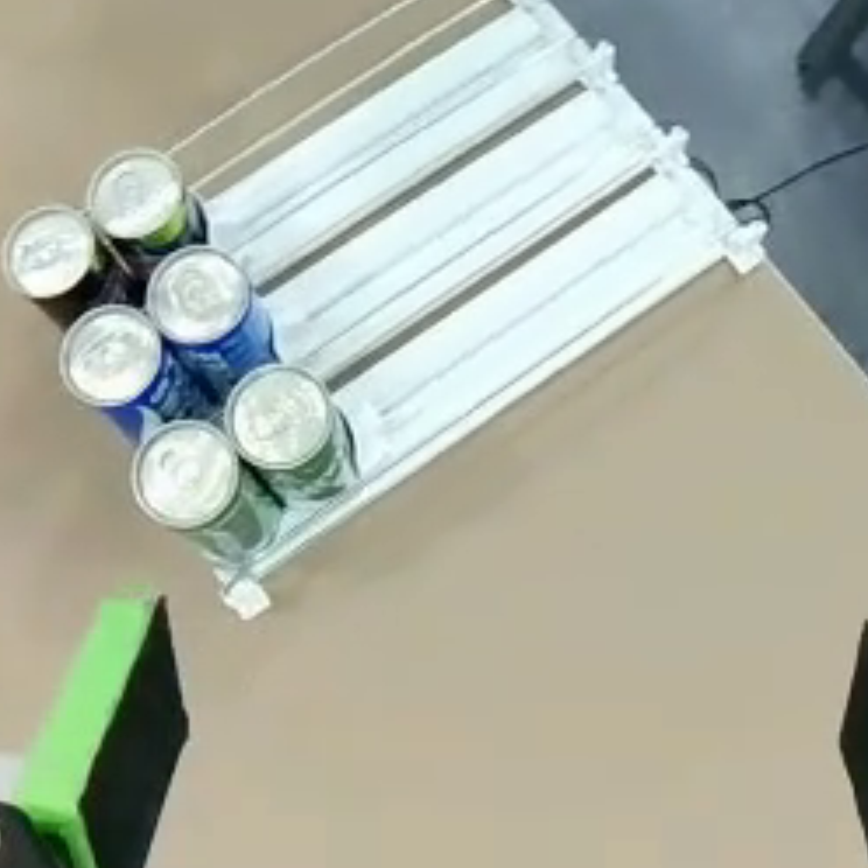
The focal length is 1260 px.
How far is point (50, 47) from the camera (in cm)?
82.4
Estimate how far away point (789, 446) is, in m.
0.730
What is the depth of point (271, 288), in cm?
75.8
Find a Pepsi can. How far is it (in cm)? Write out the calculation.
Pixel: (201, 306)
Endpoints: (171, 343), (250, 290)
Span in pixels = √((250 − 171)² + (343 − 290)²) = 95 px
Actual span ≈ 4.7 cm
Depth = focal length × actual span ÷ span in pixels = 1260 × 4.7 ÷ 95 = 62.3 cm
